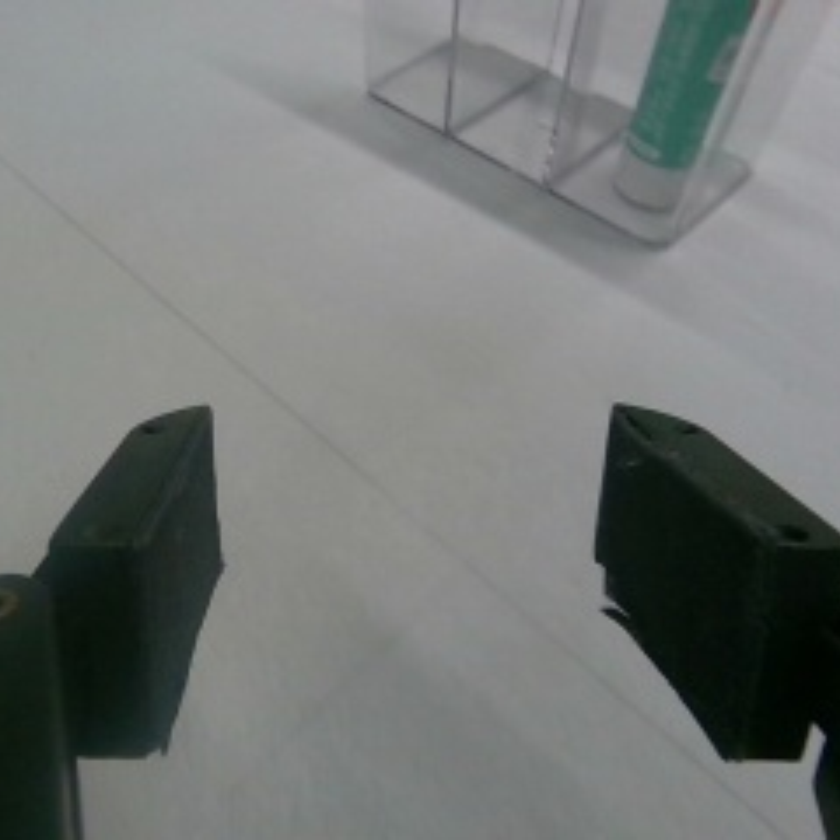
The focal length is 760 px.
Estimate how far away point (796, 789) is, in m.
0.141
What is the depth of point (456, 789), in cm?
14.3
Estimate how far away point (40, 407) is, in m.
0.200
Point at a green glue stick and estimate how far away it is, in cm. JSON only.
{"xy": [701, 36], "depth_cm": 18.3}
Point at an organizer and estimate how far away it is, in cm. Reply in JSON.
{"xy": [617, 96], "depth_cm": 20.3}
